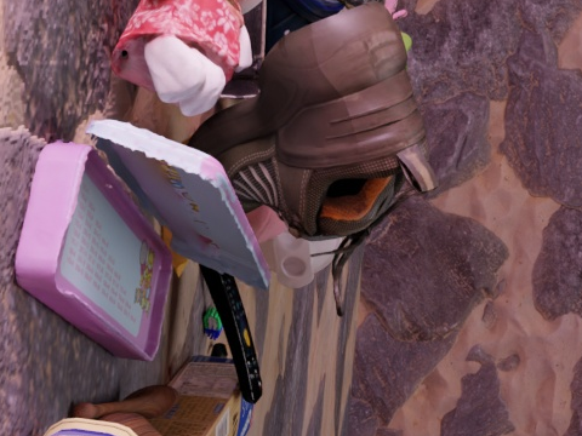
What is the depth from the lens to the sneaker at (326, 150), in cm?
66.6
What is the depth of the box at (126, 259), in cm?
60.4
